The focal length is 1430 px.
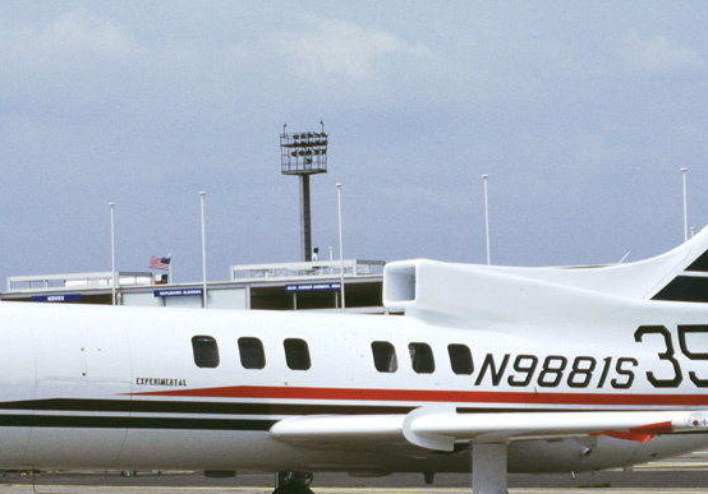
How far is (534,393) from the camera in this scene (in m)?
16.9

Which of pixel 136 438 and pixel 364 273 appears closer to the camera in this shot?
pixel 136 438

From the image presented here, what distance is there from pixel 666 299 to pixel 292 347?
16.2ft

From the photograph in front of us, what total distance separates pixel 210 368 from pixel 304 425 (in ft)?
3.96

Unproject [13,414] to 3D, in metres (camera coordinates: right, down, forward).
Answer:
(-3.51, 1.72, 14.53)

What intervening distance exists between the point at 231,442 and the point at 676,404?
5522mm

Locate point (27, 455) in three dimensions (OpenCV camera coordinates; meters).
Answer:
(-3.42, 2.18, 14.74)

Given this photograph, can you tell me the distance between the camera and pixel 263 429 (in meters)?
15.7

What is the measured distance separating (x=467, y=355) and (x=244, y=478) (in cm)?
1271

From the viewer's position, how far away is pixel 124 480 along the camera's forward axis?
30.1 meters

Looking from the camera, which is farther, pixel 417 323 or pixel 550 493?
pixel 550 493

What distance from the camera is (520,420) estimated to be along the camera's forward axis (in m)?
14.1

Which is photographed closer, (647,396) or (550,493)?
(647,396)

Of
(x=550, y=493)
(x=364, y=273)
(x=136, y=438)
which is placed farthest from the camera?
(x=364, y=273)

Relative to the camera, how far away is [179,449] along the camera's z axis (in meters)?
15.3

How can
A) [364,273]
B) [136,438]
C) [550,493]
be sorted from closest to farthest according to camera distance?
[136,438]
[550,493]
[364,273]

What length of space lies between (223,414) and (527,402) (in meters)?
3.75

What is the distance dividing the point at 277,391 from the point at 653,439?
4.67 meters

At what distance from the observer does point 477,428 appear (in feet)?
46.6

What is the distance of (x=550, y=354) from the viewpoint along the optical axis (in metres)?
17.1

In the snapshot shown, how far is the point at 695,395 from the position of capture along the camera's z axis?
57.1ft

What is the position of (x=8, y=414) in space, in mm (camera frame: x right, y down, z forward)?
(-3565, 1722, 14517)

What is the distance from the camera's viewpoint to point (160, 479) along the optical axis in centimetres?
3031
